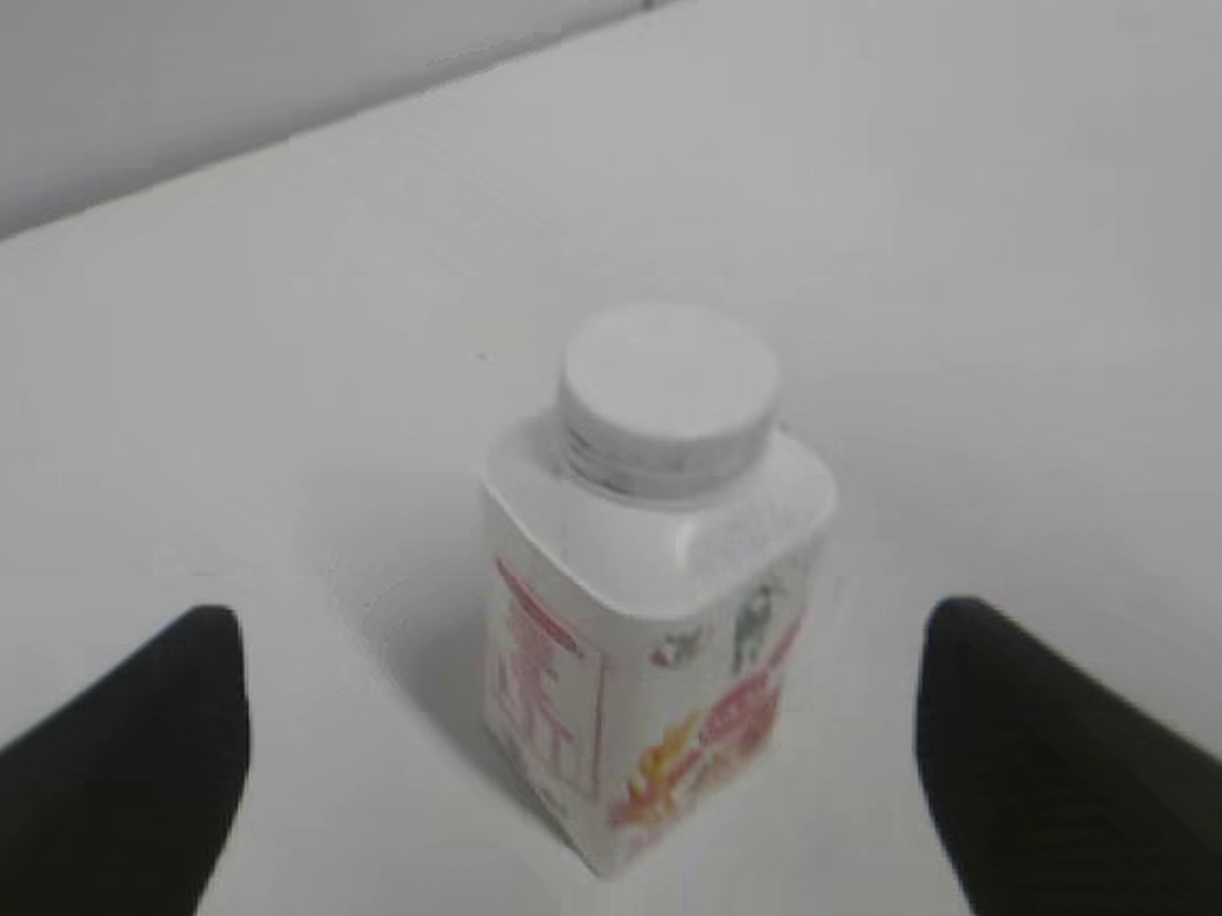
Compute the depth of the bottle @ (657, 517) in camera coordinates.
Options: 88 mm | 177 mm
177 mm
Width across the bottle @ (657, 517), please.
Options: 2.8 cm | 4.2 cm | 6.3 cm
6.3 cm
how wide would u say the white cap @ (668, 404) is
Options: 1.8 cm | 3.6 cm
3.6 cm
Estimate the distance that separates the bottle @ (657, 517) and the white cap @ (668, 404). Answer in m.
0.020 m
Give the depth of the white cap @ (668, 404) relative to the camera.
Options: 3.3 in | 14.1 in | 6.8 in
6.8 in
